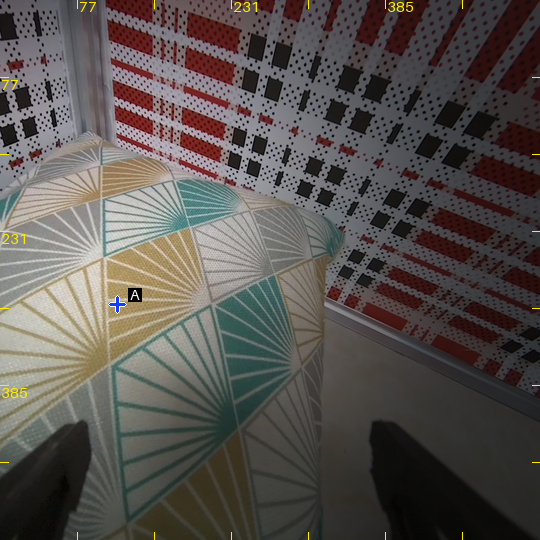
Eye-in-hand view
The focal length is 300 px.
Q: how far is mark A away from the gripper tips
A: 12.5 centimeters.
